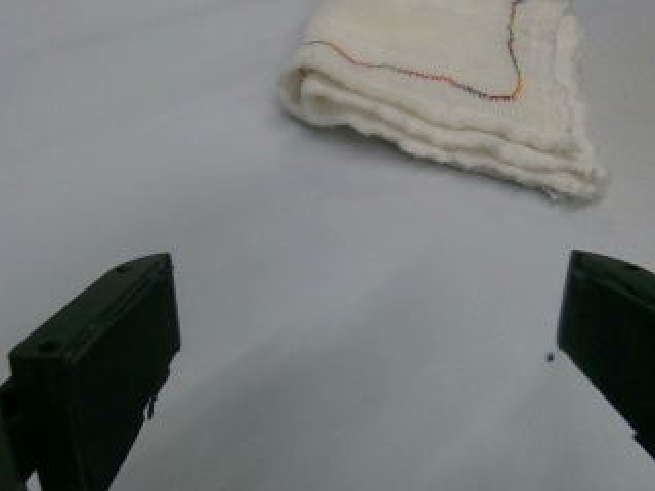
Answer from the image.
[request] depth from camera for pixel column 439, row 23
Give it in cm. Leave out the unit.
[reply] 22.6
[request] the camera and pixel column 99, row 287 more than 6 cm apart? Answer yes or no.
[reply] yes
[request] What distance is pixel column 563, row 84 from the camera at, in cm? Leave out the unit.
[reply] 21.6
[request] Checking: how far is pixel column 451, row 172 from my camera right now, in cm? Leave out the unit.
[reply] 19.0
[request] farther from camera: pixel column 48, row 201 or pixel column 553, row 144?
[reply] pixel column 553, row 144
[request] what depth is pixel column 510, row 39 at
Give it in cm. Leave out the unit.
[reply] 22.7
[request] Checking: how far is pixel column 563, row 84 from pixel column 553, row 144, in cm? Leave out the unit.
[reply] 5.1
